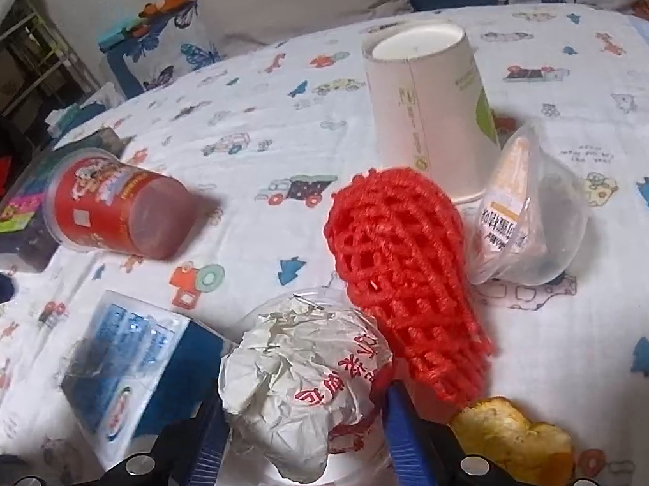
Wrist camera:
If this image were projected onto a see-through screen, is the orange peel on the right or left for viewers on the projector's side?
right
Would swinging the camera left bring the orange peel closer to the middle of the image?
no
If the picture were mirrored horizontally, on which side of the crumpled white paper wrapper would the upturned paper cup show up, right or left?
left
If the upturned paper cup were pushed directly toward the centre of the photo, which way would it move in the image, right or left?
left
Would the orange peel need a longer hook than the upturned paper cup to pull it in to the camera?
no
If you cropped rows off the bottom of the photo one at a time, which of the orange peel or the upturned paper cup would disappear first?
the orange peel
